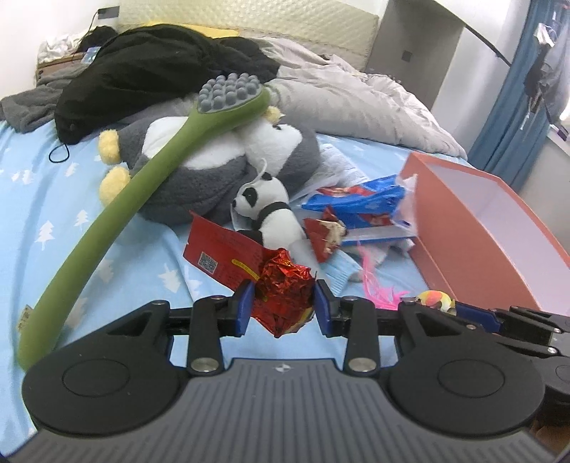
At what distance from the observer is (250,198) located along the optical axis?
308mm

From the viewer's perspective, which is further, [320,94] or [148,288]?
[320,94]

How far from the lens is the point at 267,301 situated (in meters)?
0.156

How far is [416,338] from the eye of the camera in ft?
0.225

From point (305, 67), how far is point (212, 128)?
2.626ft

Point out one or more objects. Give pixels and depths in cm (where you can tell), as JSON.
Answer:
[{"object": "crumpled red foil wrapper", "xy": [285, 285], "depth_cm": 15.0}, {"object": "open pink box", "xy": [481, 221]}, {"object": "big grey penguin plush", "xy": [214, 167], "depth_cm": 29.7}, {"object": "pale blue sheet", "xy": [53, 199]}, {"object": "long green massage stick", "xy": [118, 221], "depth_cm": 21.3}, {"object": "grey duvet", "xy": [356, 103], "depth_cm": 60.6}]

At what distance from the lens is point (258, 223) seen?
0.305 m

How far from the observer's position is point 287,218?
0.299 metres

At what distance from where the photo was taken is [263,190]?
309 millimetres

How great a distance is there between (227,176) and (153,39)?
0.406 meters

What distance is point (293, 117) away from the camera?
56.9 centimetres

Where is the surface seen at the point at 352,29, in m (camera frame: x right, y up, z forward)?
(0.489, 1.406, 1.516)

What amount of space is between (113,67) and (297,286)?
52.0 centimetres

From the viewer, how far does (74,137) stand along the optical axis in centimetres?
38.5

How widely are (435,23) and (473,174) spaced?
1894mm

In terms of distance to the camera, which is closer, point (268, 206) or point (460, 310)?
point (460, 310)

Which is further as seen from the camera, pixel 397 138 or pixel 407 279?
pixel 397 138

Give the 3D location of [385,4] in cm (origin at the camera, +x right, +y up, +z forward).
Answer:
(75.9, 165.1, 139.2)
